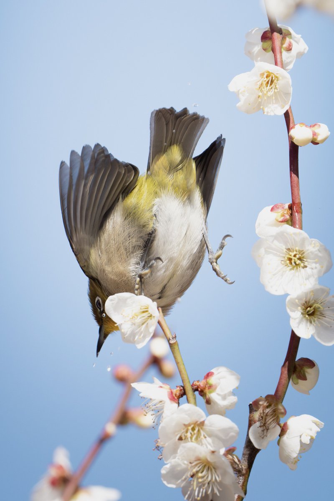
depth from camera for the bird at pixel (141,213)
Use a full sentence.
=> In camera coordinates, the bird at pixel (141,213) has a depth of 31.9cm.
